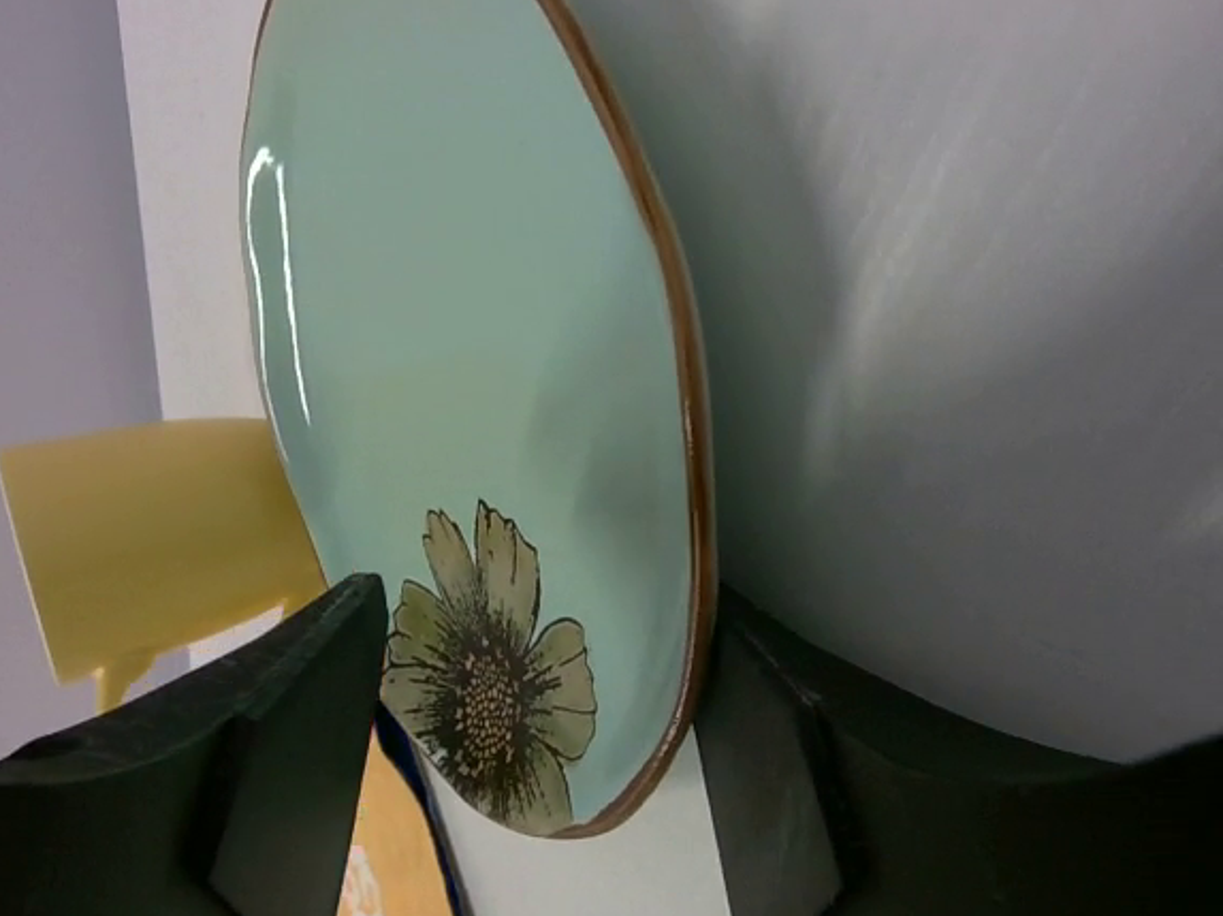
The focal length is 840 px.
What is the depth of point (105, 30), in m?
0.46
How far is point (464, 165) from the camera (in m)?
0.17
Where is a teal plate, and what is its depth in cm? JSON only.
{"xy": [477, 312], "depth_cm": 17.6}
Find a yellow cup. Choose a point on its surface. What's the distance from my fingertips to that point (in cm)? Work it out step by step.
Where the fingertips would meet: at (532, 593), depth ≈ 14.9 cm
Yellow cup: at (159, 532), depth ≈ 26.1 cm
Ahead = object depth - fingertip depth = 26.1 - 14.9 = 11.2 cm
Right of the fingertips ≈ -11.7 cm
Down from the fingertips ≈ -0.3 cm
Distance = √(ahead² + right² + down²) = √(11.2² + (-11.7)² + (-0.3)²) = 16.2 cm
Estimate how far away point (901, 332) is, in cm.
10.4
